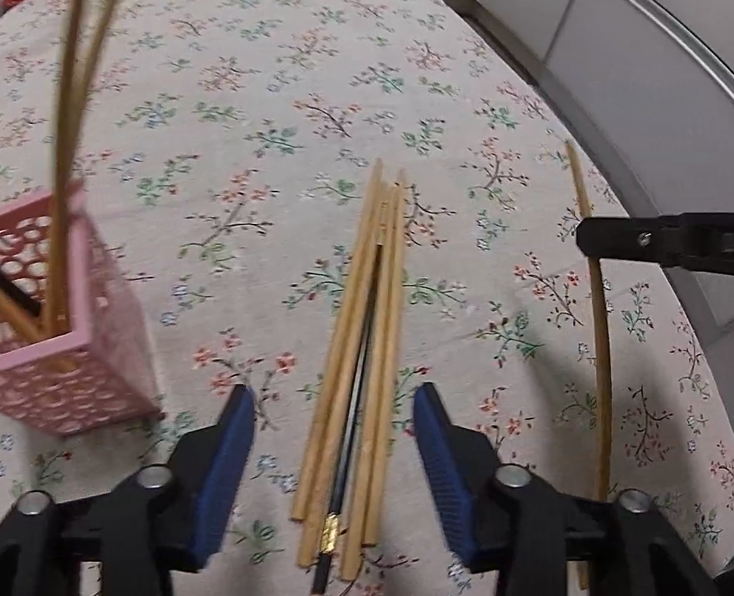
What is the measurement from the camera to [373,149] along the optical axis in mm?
302

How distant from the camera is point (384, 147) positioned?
1.001ft

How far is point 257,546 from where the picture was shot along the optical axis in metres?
0.17

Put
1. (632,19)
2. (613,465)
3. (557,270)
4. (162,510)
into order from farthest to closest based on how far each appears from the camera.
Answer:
(632,19)
(557,270)
(613,465)
(162,510)

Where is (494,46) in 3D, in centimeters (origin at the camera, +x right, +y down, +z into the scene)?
(37.7, -71.1, 102.0)

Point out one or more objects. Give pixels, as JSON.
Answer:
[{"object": "pink perforated holder", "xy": [32, 333]}]

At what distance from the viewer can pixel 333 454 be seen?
19.8 centimetres

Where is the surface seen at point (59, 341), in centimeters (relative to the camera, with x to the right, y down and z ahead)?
(-9.5, 1.4, 10.6)

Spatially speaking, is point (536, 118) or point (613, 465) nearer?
point (613, 465)

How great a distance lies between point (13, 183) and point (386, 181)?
0.962ft

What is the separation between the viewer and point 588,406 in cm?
22.9

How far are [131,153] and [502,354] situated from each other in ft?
0.96

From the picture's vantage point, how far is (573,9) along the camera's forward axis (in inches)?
27.90

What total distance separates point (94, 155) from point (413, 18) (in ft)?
1.23

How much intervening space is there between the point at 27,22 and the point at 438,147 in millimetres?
511

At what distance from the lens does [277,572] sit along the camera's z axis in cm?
16.7

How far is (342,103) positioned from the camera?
322 mm

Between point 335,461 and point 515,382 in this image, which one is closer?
point 335,461
